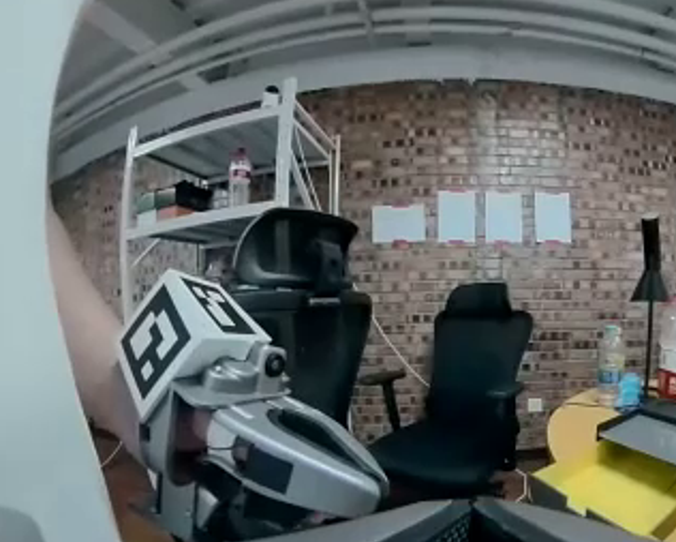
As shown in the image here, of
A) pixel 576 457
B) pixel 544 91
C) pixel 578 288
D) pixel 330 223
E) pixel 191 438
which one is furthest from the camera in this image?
pixel 544 91

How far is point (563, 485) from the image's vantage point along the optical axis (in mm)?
336

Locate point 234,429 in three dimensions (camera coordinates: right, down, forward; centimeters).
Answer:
(-6.0, 8.0, 16.9)

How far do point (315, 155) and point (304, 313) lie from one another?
1.389 m

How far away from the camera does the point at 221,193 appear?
87.77 inches

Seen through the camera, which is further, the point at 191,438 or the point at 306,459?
the point at 191,438

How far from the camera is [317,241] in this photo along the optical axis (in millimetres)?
782

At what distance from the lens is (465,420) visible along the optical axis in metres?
1.266

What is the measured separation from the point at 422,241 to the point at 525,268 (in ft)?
1.999

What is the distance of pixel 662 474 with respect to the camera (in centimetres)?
26.3

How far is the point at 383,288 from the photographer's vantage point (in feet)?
6.172

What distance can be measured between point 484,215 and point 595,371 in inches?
46.09

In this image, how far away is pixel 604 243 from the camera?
4.744 feet

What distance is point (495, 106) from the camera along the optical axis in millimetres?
1741

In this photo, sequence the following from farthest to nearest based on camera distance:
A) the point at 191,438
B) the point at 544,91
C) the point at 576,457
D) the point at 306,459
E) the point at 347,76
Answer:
the point at 347,76 > the point at 544,91 > the point at 576,457 > the point at 191,438 > the point at 306,459

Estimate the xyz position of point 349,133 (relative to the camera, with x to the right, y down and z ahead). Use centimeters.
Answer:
(3.8, -83.3, 203.5)

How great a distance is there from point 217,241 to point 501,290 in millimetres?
1678

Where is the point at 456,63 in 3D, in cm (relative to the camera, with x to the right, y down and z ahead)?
(61.6, -131.6, 182.7)

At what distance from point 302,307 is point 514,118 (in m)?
1.730

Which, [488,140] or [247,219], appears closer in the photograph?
[247,219]

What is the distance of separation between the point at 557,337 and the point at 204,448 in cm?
188.7

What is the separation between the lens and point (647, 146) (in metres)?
1.372

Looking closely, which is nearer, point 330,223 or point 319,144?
point 330,223
